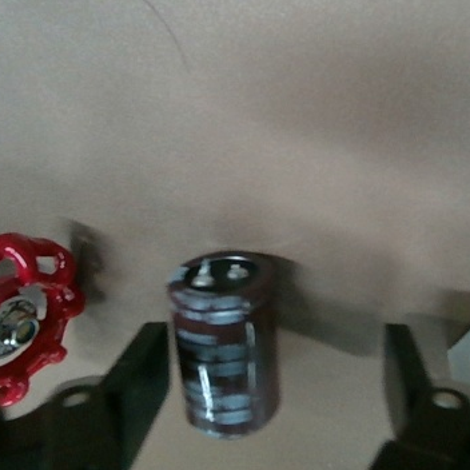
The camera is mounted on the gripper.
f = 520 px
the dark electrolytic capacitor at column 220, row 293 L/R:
left
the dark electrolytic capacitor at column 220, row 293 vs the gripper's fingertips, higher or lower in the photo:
higher
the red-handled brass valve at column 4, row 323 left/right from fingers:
left: 7.4 cm
